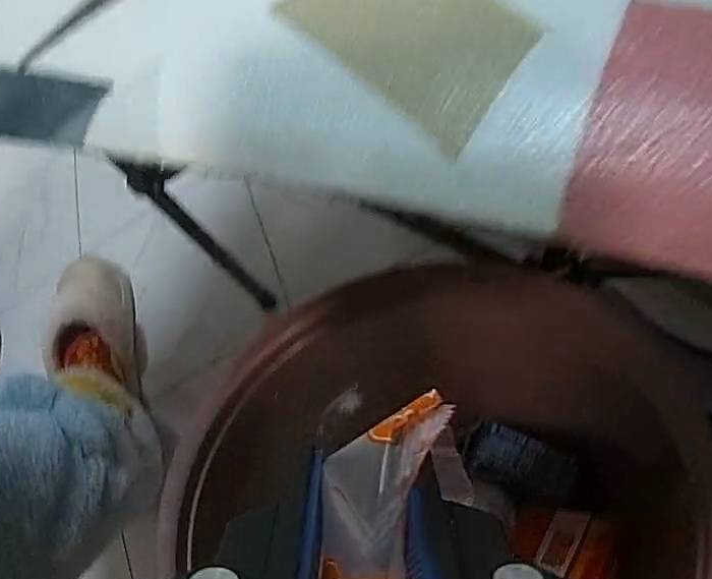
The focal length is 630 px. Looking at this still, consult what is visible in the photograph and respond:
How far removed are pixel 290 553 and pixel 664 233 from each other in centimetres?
8.9

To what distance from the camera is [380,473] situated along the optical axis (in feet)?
0.383

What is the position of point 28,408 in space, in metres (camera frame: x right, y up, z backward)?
(-0.294, -0.105, -0.501)

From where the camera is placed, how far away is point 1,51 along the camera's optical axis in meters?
0.256

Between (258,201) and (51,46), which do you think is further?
(258,201)

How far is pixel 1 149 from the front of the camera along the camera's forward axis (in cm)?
120.9

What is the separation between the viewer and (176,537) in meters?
0.278

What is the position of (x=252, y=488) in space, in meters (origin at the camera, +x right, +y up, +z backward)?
(-0.058, -0.111, -0.333)

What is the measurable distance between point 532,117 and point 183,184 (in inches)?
33.30

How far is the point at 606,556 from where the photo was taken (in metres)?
0.336

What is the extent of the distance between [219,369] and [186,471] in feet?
1.488

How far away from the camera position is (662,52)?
4.77 inches

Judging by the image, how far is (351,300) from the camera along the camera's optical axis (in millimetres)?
302

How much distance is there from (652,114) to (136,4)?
19.3cm

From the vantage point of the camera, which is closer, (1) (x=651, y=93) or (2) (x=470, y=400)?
(1) (x=651, y=93)

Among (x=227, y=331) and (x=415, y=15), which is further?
(x=227, y=331)

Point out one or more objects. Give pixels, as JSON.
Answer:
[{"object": "clear plastic wrapper", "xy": [372, 524]}]

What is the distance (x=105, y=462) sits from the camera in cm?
50.3
